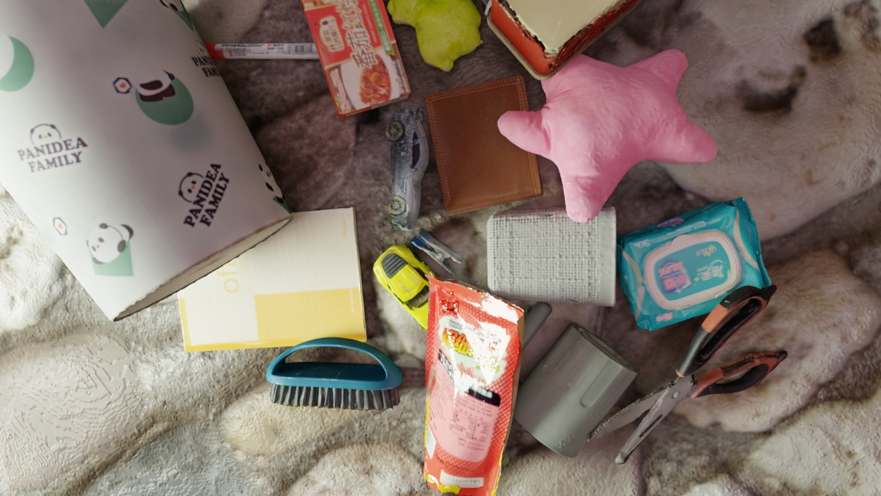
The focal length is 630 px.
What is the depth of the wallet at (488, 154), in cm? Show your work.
Opposite edges: (472, 85), (496, 205)
Physical span across the line of sight ≈ 12.1 cm
Span in pixels = √((496 − 472)² + (205 − 85)²) = 122 px
Depth = focal length × physical span / span in pixels = 630 × 12.1 / 122 = 62.5 cm
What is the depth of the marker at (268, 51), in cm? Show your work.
Opposite edges: (208, 51), (317, 51)
Physical span across the line of sight ≈ 11.1 cm
Span in pixels = 317 − 208 = 109 px
Depth = focal length × physical span / span in pixels = 630 × 11.1 / 109 = 64.2 cm
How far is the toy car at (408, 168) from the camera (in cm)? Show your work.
Opposite edges: (406, 107), (409, 230)
Physical span across the line of sight ≈ 12.1 cm
Span in pixels = √((409 − 406)² + (230 − 107)²) = 123 px
Depth = focal length × physical span / span in pixels = 630 × 12.1 / 123 = 62.0 cm
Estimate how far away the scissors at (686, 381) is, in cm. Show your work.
Opposite edges: (766, 304), (617, 455)
Physical span across the line of sight ≈ 20.1 cm
Span in pixels = √((766 − 617)² + (455 − 304)²) = 212 px
Depth = focal length × physical span / span in pixels = 630 × 20.1 / 212 = 59.7 cm
